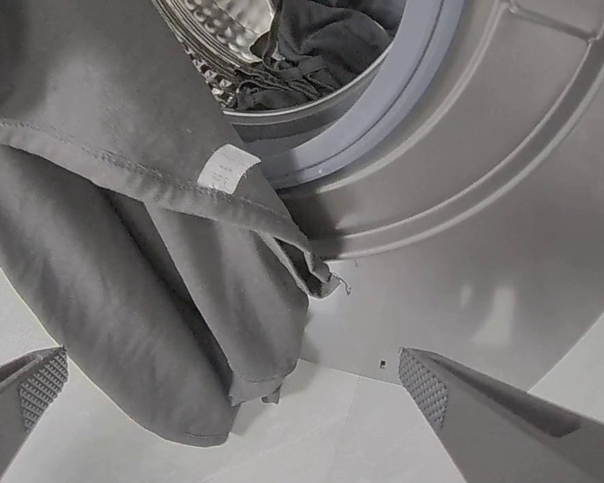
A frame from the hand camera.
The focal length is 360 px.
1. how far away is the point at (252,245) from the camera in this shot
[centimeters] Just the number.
23
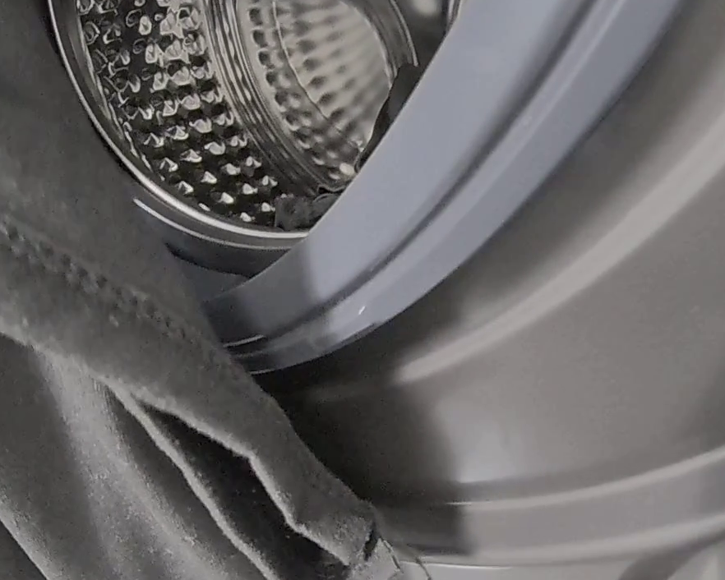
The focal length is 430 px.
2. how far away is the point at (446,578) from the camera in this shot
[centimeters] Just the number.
12
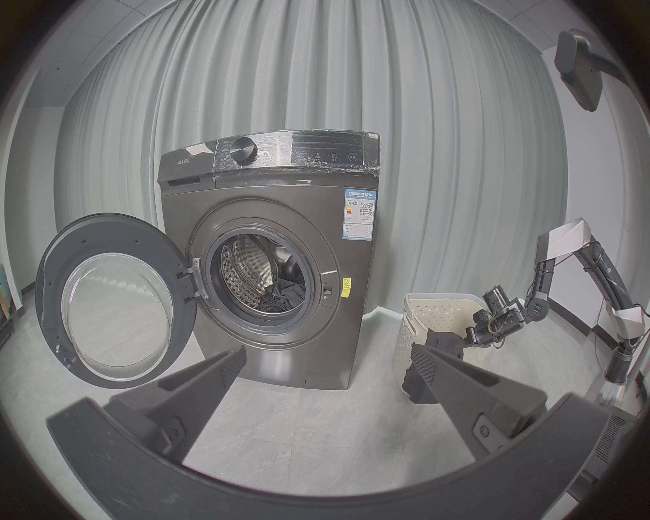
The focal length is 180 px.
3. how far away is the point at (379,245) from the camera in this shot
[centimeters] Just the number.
94
